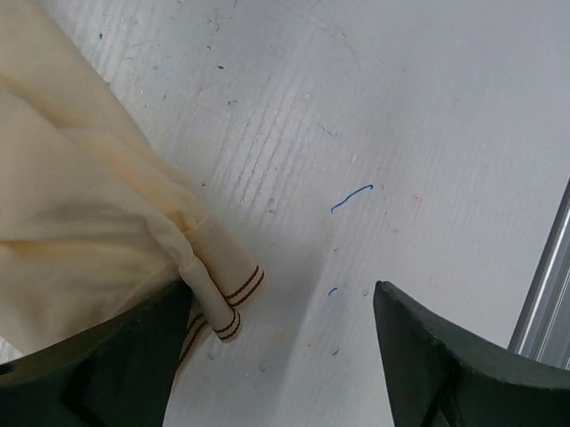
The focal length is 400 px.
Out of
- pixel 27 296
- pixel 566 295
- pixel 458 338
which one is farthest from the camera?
pixel 566 295

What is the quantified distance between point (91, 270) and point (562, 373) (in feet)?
0.428

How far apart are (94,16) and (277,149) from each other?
3.12 inches

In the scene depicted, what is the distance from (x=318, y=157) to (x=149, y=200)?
7.3 cm

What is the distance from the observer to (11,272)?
0.124 meters

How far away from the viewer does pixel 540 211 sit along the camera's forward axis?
0.222m

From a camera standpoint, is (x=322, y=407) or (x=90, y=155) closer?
(x=90, y=155)

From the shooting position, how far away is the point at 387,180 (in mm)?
186

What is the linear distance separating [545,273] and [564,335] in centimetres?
4.6

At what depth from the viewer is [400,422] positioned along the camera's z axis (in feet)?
0.360

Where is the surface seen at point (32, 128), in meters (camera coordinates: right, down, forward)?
(-0.077, -0.026, 0.125)

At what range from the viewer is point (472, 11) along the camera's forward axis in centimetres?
19.0

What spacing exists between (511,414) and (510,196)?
188mm

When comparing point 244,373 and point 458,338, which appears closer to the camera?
point 458,338

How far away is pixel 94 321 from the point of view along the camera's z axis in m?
0.134

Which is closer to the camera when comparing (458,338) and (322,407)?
(458,338)

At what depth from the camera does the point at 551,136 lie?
21.7 centimetres

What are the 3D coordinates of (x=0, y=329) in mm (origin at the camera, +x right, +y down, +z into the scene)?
(-92, 37, 131)

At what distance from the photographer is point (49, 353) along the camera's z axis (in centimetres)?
8.4

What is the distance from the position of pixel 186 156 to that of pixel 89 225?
0.044m

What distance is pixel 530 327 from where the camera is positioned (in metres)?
0.228

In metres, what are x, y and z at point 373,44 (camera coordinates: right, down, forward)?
(0.039, -0.075, 0.175)

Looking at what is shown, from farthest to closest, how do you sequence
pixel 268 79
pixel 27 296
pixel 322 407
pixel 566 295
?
pixel 566 295, pixel 322 407, pixel 268 79, pixel 27 296
